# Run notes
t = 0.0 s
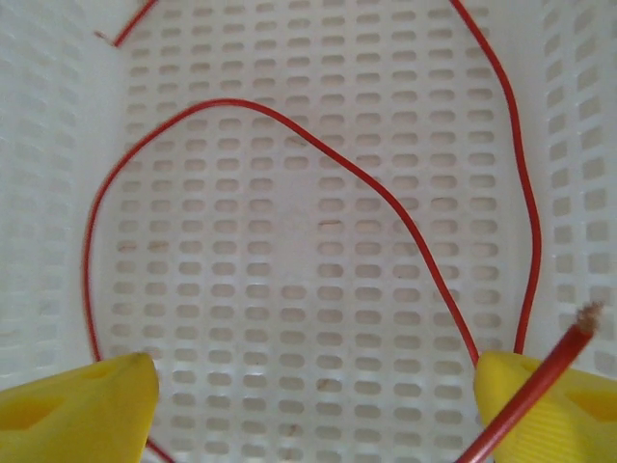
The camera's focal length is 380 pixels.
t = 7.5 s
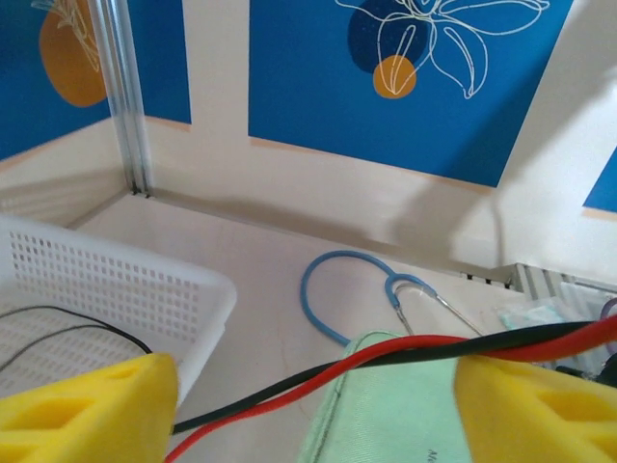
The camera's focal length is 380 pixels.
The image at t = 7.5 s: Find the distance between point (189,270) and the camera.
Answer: 397 millimeters
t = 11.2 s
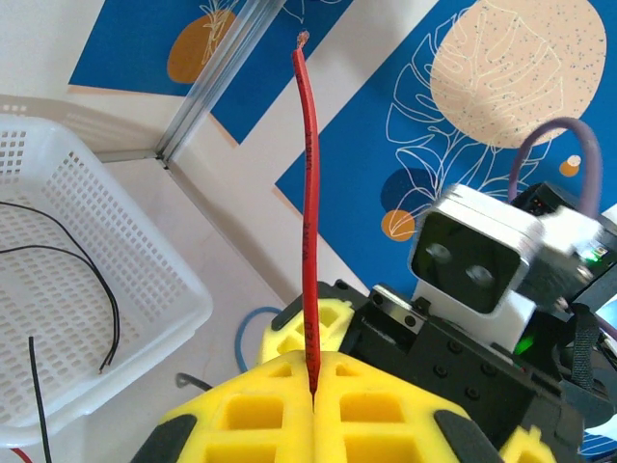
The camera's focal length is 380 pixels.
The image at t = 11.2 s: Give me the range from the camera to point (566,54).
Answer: 554 millimeters
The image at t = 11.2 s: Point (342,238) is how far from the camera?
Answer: 753 millimeters
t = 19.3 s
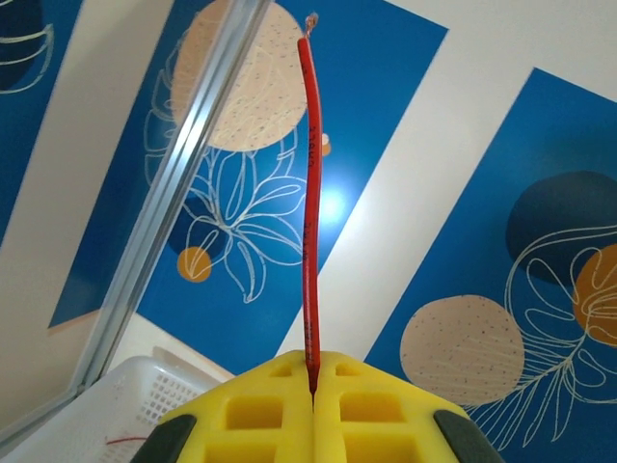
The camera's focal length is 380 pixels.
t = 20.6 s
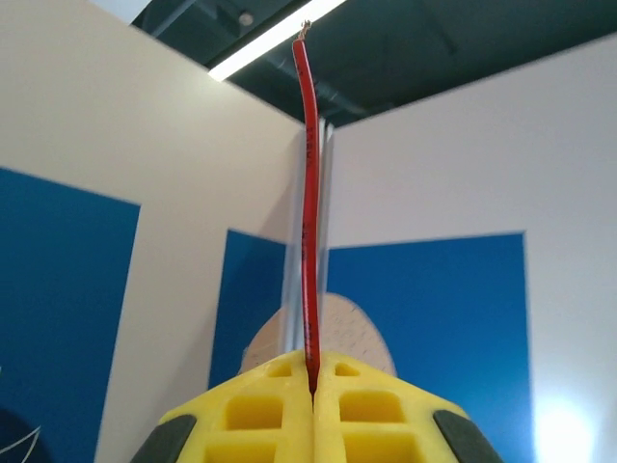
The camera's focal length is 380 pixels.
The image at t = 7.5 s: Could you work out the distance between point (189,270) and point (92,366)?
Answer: 148 millimeters
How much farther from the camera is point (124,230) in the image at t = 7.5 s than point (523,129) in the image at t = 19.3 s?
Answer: 110 millimeters
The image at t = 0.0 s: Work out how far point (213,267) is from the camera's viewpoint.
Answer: 168 millimeters
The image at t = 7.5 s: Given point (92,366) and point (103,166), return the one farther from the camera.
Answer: point (103,166)
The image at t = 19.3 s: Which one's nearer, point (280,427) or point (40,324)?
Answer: point (280,427)
